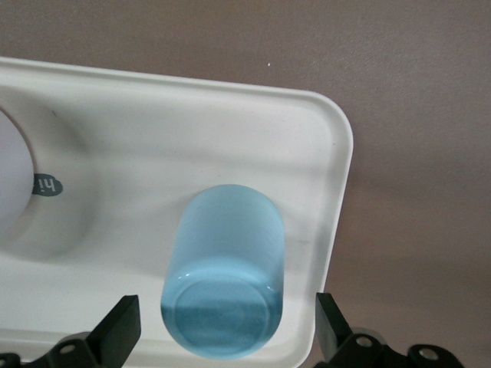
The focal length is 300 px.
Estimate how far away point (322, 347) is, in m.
0.13
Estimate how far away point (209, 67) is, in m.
0.18
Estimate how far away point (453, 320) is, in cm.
23.6
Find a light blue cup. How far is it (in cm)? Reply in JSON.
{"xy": [222, 300], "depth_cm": 12.5}
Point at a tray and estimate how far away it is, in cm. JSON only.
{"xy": [128, 145], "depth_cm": 18.9}
